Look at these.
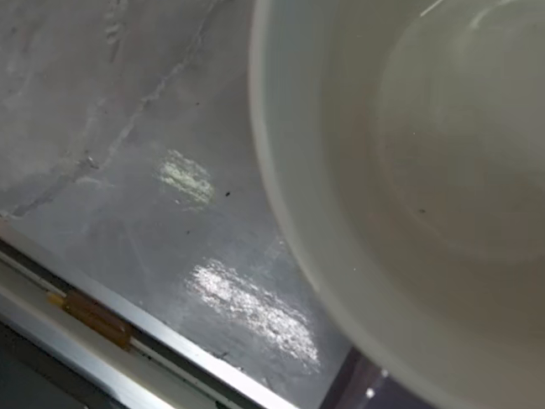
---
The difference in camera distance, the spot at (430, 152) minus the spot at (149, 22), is -26 mm.
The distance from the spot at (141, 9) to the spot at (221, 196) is 58 mm.
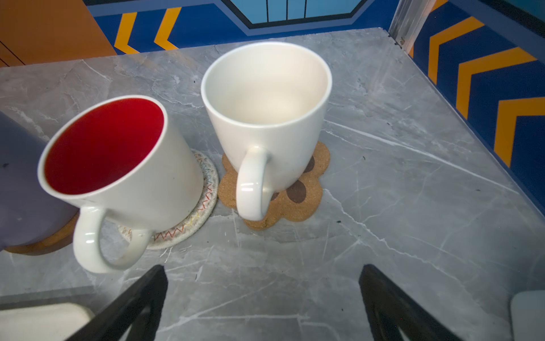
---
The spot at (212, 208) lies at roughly 190 mm from the camera.
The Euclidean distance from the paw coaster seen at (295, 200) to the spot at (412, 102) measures 212 mm.
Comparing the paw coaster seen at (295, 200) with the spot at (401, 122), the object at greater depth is the spot at (401, 122).
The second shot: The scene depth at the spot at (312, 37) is 363 mm.
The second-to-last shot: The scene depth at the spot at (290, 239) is 73 mm.
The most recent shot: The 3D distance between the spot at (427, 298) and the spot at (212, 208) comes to 189 mm.
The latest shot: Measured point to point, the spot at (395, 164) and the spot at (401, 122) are 65 mm apart.
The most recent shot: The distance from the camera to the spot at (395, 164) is 207 mm.
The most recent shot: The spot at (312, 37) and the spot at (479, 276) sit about 382 mm from each other.
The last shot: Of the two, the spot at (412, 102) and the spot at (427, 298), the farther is the spot at (412, 102).
